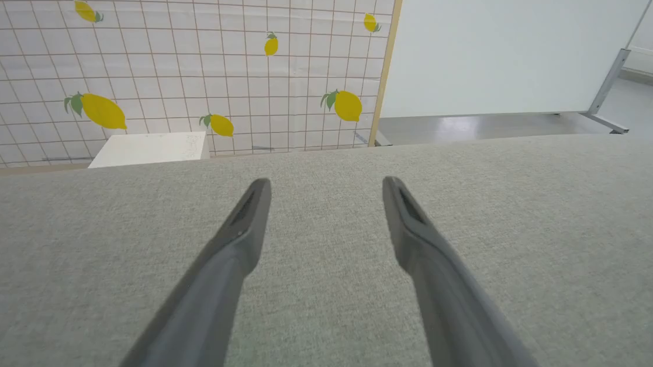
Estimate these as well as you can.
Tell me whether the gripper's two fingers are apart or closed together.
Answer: The gripper's two fingers are apart.
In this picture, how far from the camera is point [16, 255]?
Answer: It's 5.6 inches away.
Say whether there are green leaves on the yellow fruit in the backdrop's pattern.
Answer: Yes, the yellow fruit in the pattern have green leaves.
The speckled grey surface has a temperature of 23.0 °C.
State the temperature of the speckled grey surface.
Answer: The speckled grey surface is at 23.0 °C.
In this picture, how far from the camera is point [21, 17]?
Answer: It's 18.6 inches away.
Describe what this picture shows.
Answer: Two dark gripper fingers reach over a bare, speckled grey surface, with a white box, a lemon-patterned grid backdrop and a plain white panel behind it.
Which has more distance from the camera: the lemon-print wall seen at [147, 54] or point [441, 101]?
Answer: Point [441, 101] is further.
